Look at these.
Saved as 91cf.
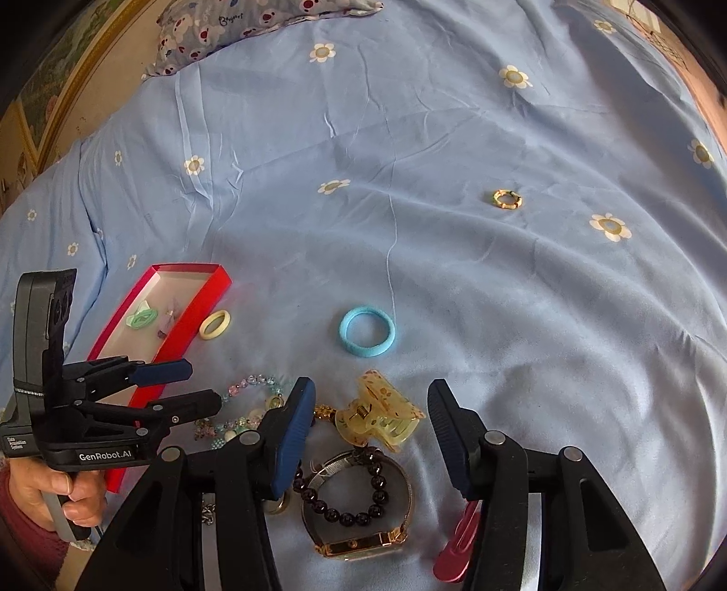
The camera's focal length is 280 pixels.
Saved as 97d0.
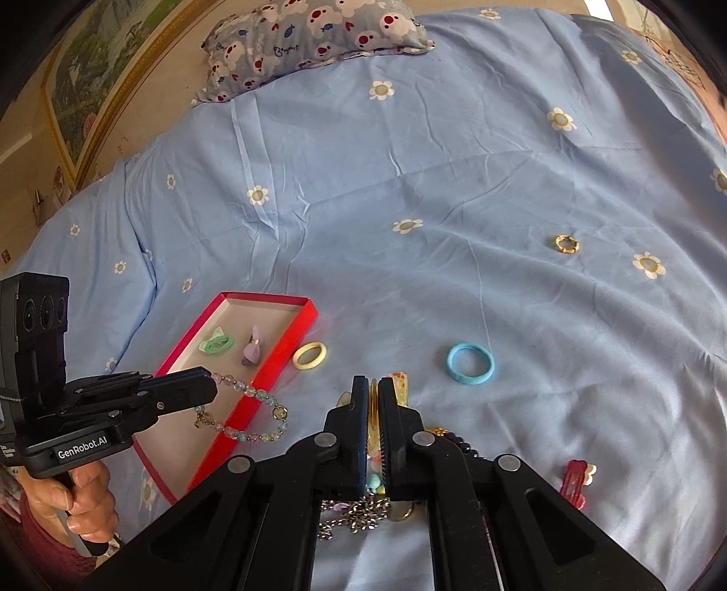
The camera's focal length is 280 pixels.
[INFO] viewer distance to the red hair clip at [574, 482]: 11 cm
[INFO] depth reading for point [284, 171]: 50 cm
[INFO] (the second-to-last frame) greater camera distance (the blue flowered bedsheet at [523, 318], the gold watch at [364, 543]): The blue flowered bedsheet
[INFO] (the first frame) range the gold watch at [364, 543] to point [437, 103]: 47 cm
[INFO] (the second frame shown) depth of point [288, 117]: 46 cm
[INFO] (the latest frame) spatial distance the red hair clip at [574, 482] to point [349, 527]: 15 cm
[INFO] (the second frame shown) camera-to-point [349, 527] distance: 15 cm
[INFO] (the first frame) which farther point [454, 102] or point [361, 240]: Point [454, 102]
